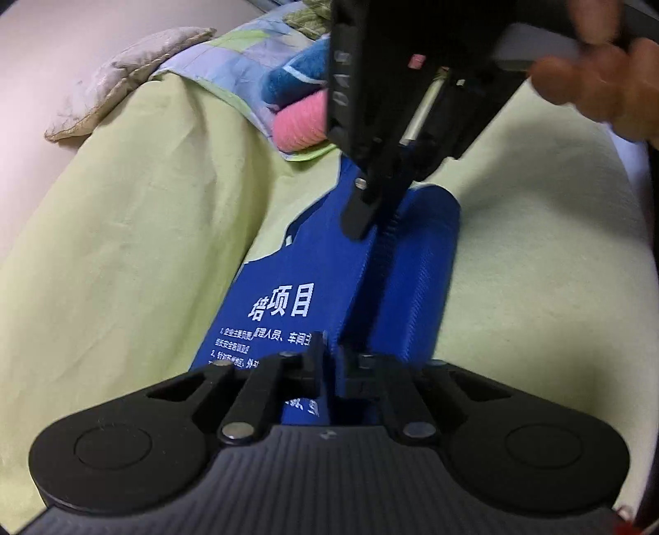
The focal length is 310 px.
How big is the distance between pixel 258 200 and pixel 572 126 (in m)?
0.573

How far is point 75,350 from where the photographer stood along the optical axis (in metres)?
0.351

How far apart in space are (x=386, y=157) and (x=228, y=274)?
48.3 centimetres

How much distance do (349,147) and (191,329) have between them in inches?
18.69

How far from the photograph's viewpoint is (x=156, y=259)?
456 mm

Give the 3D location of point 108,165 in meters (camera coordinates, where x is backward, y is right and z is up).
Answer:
(-0.427, -0.411, 0.189)

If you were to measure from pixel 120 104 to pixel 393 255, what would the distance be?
26.22 inches

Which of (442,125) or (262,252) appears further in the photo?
(262,252)

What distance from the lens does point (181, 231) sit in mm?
486

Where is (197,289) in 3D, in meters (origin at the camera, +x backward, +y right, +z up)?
(-0.492, -0.233, -0.038)

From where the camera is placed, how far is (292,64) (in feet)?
1.616

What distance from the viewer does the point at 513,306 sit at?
12.5cm

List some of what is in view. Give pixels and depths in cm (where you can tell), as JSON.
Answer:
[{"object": "pink towel", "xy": [305, 124], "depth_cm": 53.9}, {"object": "blue shopping bag", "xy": [280, 313]}, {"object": "green sheet", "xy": [124, 247], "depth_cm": 42.6}]

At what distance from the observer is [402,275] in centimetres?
15.9

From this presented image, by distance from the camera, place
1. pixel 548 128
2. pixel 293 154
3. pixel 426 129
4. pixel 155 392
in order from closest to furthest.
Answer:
pixel 155 392, pixel 426 129, pixel 548 128, pixel 293 154

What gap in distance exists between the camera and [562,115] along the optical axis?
0.152 metres

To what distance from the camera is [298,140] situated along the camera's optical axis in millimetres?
579

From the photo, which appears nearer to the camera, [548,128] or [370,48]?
[370,48]
